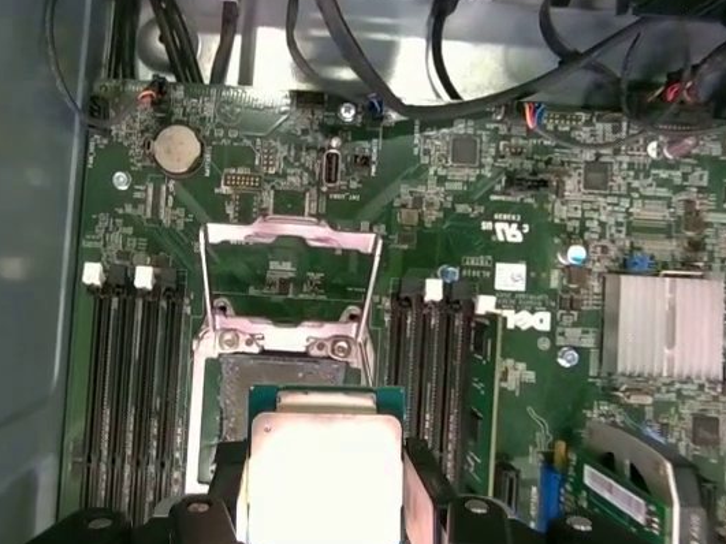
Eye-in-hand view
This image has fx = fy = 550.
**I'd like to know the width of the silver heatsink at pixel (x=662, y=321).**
Approximately 0.045 meters

